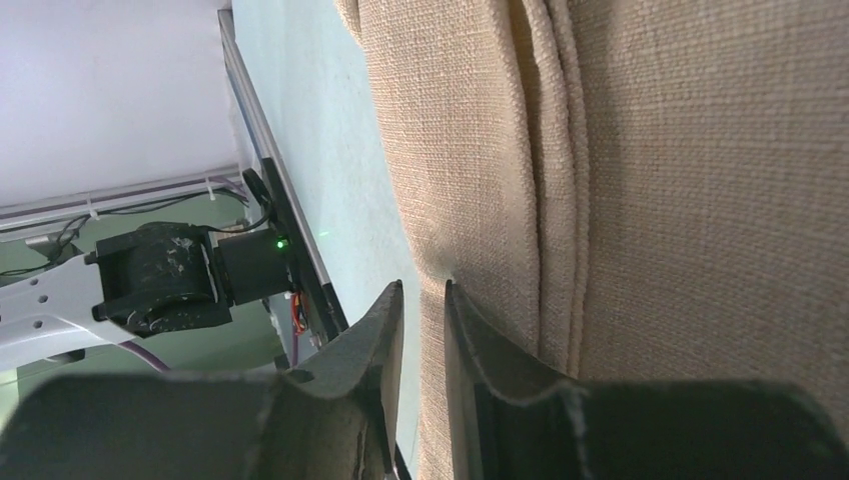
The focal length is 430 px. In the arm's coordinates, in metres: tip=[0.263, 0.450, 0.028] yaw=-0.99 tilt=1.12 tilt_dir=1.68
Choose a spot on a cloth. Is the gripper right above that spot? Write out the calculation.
Cloth: at (614, 132)
Where the gripper would land: (424, 288)
Error right in the picture ≈ 0.057 m
Error up in the picture ≈ 0.065 m
Picture right, in the arm's axes = (cos(yaw), sin(yaw)) = (cos(-0.99), sin(-0.99)) = (0.549, -0.836)
Picture up, in the arm's axes = (-sin(yaw), cos(yaw)) = (0.836, 0.549)
Move = error right × picture right + error up × picture up = 0.057 × (0.549, -0.836) + 0.065 × (0.836, 0.549) = (0.086, -0.012) m
Goal = tip + move = (0.263, 0.450) + (0.086, -0.012) = (0.349, 0.438) m
Distance to move = √(0.086² + (-0.012)²) = 0.087 m
Lined up (within 0.02 m)? 0.087 ≥ 0.02, so no
